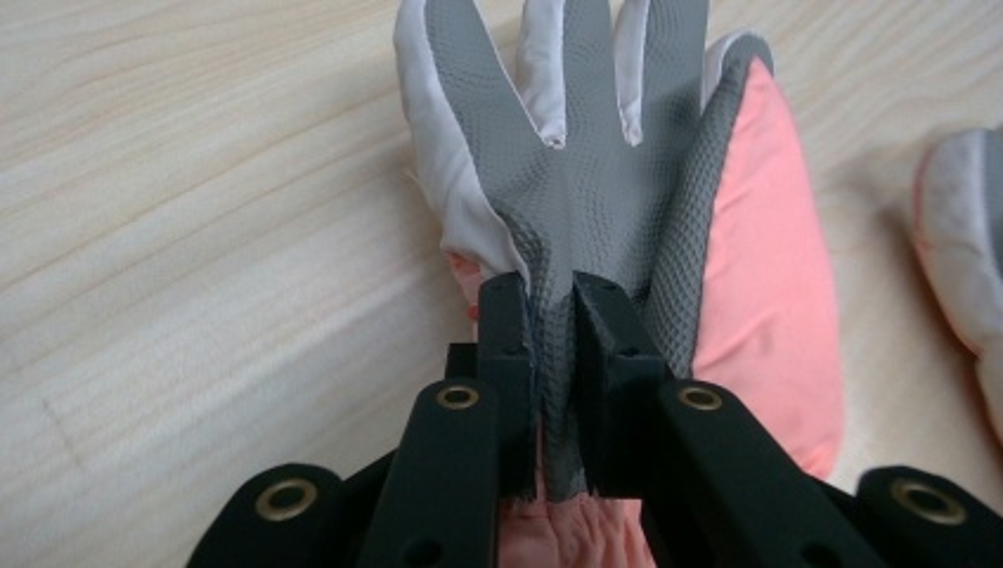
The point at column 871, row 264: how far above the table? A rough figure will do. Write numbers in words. zero millimetres
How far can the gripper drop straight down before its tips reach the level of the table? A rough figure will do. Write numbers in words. thirty-one millimetres
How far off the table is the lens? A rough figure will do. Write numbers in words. one hundred thirty-six millimetres
